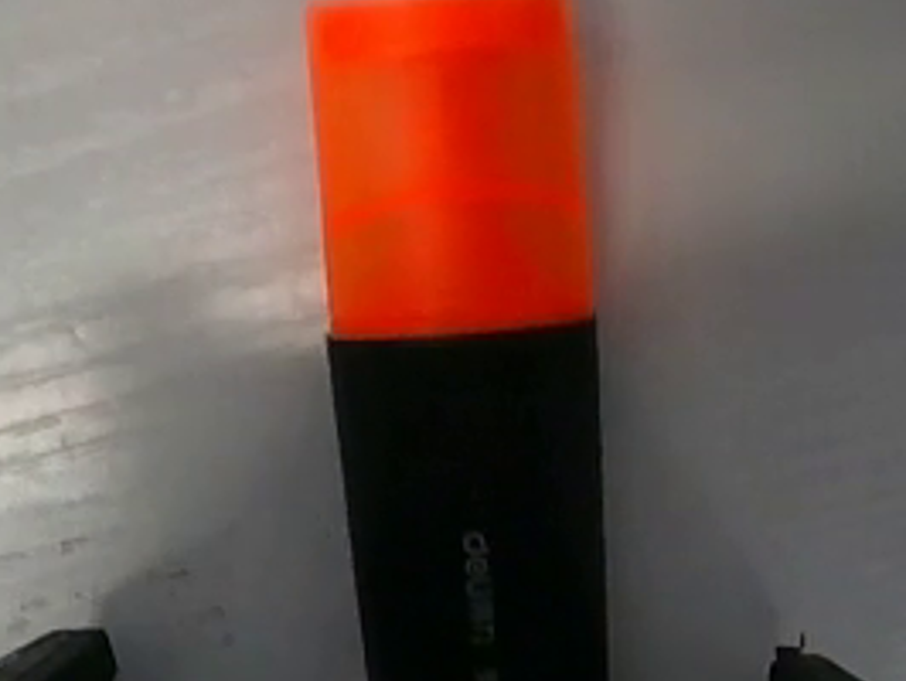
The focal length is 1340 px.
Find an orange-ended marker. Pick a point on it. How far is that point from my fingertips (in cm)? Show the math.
Where the fingertips would meet: pixel (429, 673), depth: about 14.9 cm
Orange-ended marker: pixel (451, 93), depth: about 12.4 cm
Forward = object depth - fingertip depth = 12.4 - 14.9 = -2.5 cm
Right of the fingertips: about 0.3 cm
Down from the fingertips: about -5.6 cm
Total distance = sqrt(forward^2 + right^2 + down^2) = sqrt((-2.5)^2 + 0.3^2 + (-5.6)^2) = 6.1 cm
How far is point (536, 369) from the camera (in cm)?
13.0
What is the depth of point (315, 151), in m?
0.140
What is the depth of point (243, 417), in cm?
14.6
